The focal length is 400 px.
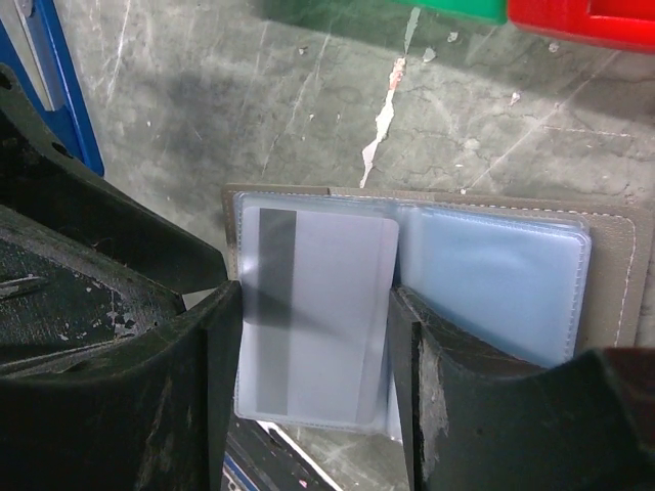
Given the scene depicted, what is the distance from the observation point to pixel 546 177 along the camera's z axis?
114 millimetres

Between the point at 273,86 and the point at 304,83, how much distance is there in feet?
0.06

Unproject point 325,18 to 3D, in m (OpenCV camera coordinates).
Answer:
(-0.003, -0.082, 0.146)

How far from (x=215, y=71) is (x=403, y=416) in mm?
169

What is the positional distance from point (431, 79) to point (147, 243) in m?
0.12

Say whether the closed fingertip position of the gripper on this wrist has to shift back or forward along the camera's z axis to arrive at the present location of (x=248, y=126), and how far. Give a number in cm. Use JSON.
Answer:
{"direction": "forward", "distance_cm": 3.4}

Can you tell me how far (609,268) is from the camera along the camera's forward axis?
0.359 ft

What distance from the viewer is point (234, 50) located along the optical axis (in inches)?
7.01

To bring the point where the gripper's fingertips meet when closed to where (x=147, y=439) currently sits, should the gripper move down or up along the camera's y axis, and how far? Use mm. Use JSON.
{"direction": "down", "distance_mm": 17}

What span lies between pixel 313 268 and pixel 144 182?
0.16m

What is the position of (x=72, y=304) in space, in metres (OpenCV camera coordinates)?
(-0.068, 0.016, 0.102)

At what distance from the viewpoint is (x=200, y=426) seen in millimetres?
94

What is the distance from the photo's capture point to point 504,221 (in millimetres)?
118

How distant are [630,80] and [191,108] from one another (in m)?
0.18

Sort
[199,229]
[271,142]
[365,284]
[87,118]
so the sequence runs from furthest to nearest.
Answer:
1. [87,118]
2. [199,229]
3. [271,142]
4. [365,284]

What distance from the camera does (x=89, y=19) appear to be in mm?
249

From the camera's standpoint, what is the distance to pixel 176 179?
0.23 meters

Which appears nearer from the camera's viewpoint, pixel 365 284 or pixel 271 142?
pixel 365 284

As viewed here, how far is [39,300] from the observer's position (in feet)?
0.33

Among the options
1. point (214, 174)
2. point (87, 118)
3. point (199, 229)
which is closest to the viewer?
point (214, 174)

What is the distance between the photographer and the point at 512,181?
12.0 cm

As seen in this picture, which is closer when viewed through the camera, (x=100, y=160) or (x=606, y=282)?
(x=606, y=282)

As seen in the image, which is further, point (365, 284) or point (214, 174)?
point (214, 174)

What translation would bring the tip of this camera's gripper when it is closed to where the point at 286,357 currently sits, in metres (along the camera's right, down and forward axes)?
(-0.016, 0.028, 0.007)

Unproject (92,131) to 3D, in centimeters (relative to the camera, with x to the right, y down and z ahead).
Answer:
(-17.0, -7.8, 27.9)

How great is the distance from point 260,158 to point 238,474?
20.0 centimetres

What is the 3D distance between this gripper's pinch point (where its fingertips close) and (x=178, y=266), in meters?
0.06
